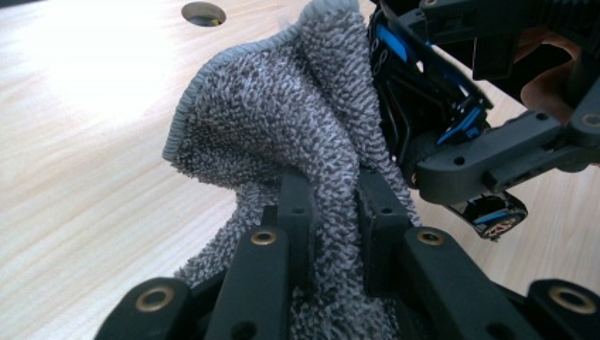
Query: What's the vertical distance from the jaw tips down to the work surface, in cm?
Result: 12.4 centimetres
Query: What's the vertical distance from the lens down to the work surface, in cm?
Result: 21.8 centimetres
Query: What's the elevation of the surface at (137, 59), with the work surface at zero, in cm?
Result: 0.0 centimetres
